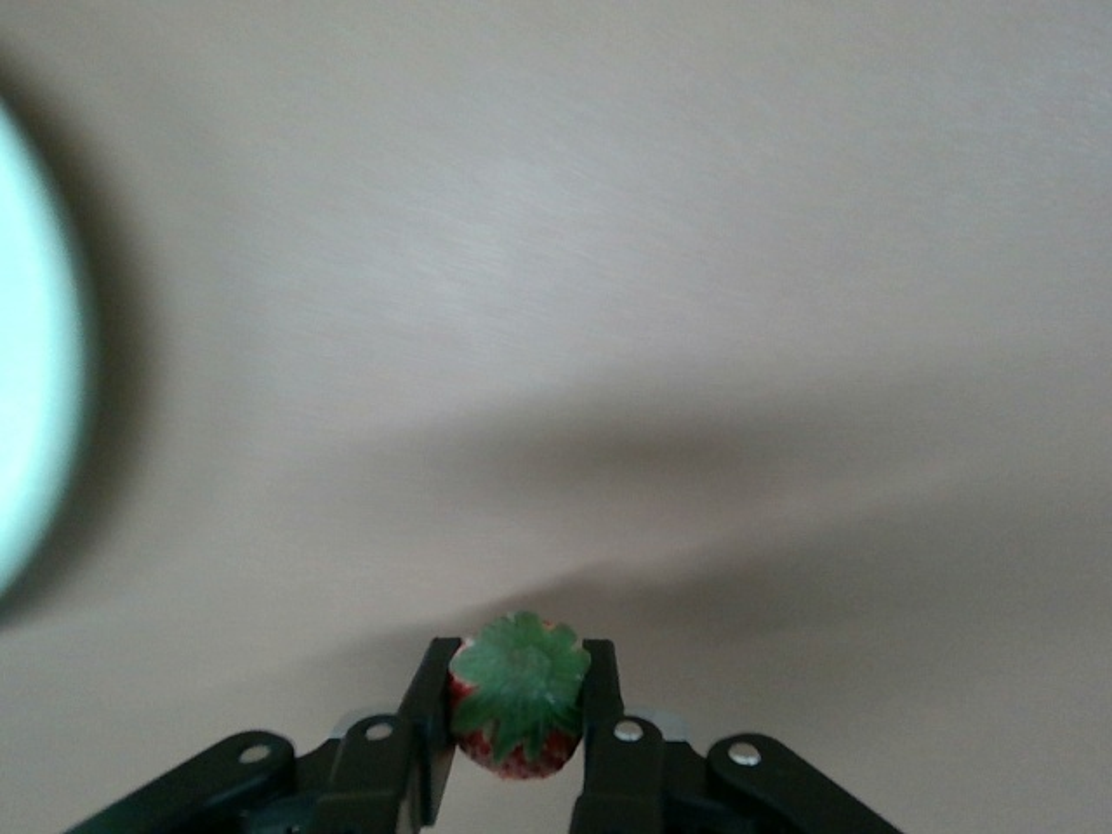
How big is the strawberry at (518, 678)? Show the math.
Real span ≈ 3.3 cm
Edge pixels: (506, 778), (526, 612)
Span in the image = sqrt((526 - 506)^2 + (778 - 612)^2) = 167 px
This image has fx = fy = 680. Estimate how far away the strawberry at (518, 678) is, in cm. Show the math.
Depth = focal length * real span / span in the image = 680 * 3.3 / 167 = 13.4 cm
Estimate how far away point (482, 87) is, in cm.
18.1
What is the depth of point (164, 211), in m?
0.186
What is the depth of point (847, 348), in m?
0.185
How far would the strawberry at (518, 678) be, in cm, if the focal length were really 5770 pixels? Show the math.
Depth = focal length * real span / span in the image = 5770 * 3.3 / 167 = 114.0 cm
